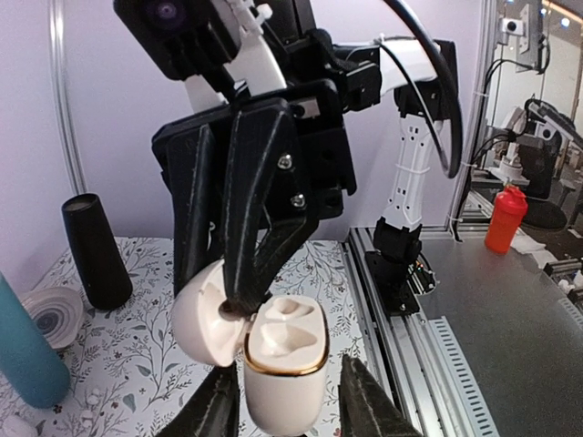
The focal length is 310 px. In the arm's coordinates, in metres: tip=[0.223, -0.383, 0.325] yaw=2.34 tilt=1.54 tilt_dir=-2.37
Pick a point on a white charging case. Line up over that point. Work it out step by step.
White charging case: pixel (284, 341)
Going straight down, the gripper lands at: (289, 371)
Gap right in the image ≈ -0.001 m
Gap up in the image ≈ -0.009 m (as if seen from straight overhead; perspective puts the point's pixel above the landing spot)
Image right, in the arm's axes = (cos(yaw), sin(yaw)) = (cos(2.34), sin(2.34)) = (-0.696, 0.718)
Image up, in the arm's axes = (-sin(yaw), cos(yaw)) = (-0.718, -0.696)
Move = gap right · image right + gap up · image up = -0.001 · (-0.696, 0.718) + (-0.009) · (-0.718, -0.696) = (0.007, 0.006) m
Goal = tip + move = (0.223, -0.383) + (0.007, 0.006) = (0.230, -0.377) m
Distance to move = √(0.007² + 0.006²) = 0.009 m
Lined up to begin with (within 0.02 m)? 0.009 < 0.02, so yes
